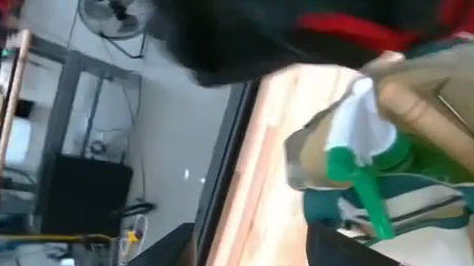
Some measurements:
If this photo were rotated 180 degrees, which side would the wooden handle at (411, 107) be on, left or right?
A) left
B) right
A) left
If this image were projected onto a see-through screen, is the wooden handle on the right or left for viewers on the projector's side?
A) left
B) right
B) right
